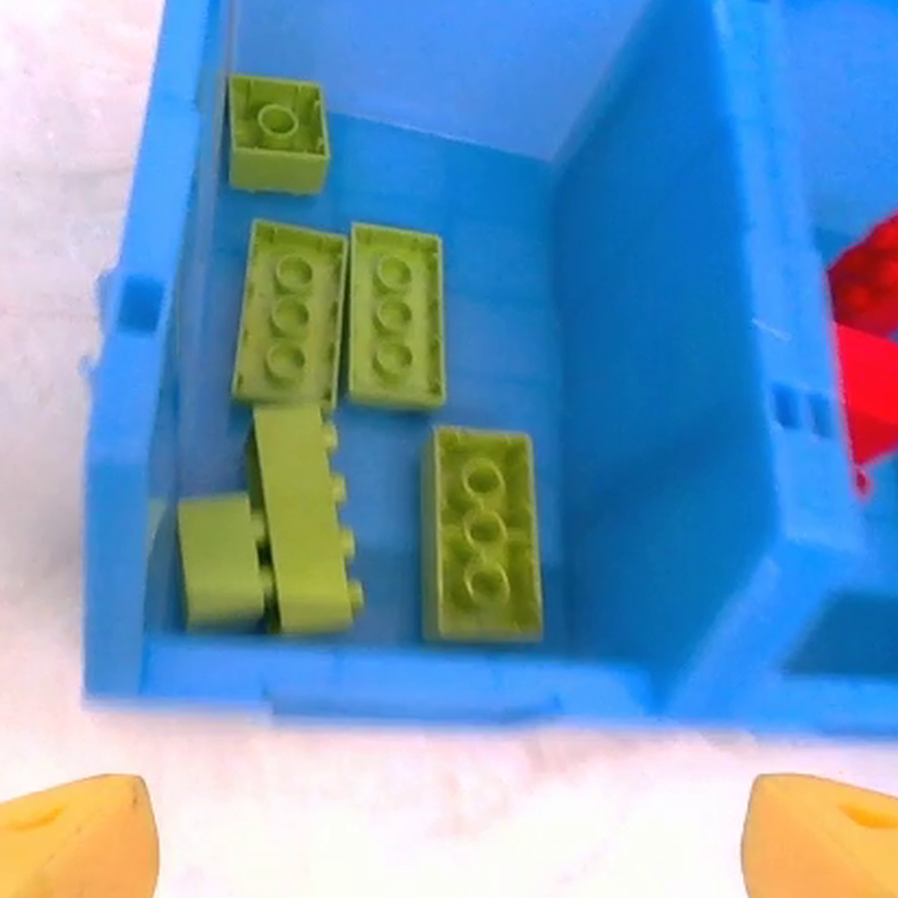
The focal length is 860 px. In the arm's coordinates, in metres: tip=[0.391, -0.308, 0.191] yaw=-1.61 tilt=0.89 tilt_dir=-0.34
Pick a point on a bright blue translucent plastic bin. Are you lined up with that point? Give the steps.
Bright blue translucent plastic bin: at (413, 681)
Spot straight below the gripper: (245, 834)
Error right in the image ~ 0.031 m
Error up in the image ~ 0.035 m
Image right, in the arm's axes = (cos(yaw), sin(yaw)) = (cos(-1.61), sin(-1.61)) = (-0.039, -0.999)
Image up, in the arm's axes = (-sin(yaw), cos(yaw)) = (0.999, -0.039)
Move = error right * image right + error up * image up = 0.031 * (-0.039, -0.999) + 0.035 * (0.999, -0.039) = (0.034, -0.032) m
Goal = tip + move = (0.391, -0.308) + (0.034, -0.032) = (0.425, -0.340) m
Distance to move = sqrt(0.034**2 + (-0.032)**2) = 0.047 m
Lined up (within 0.02 m)? 0.047 >= 0.02, so no
